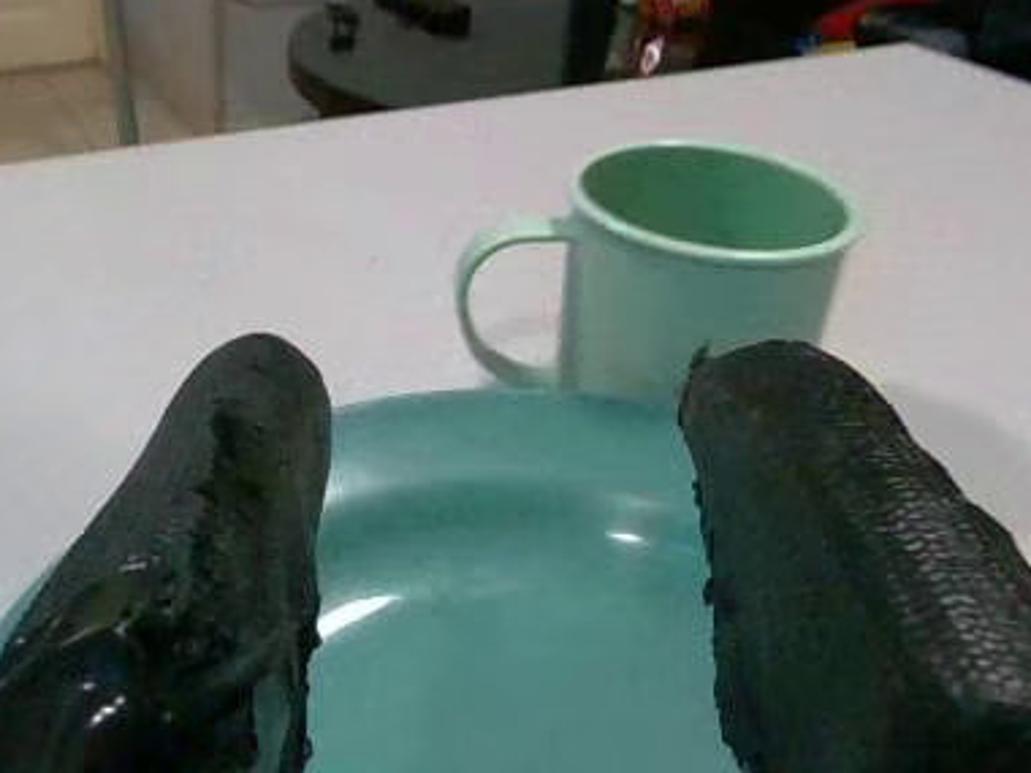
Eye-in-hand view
As far as I can tell, the mug @ (687,261) is 283 mm from the camera.
A gripper closing on the mug @ (687,261) needs an opening of about 100 mm.
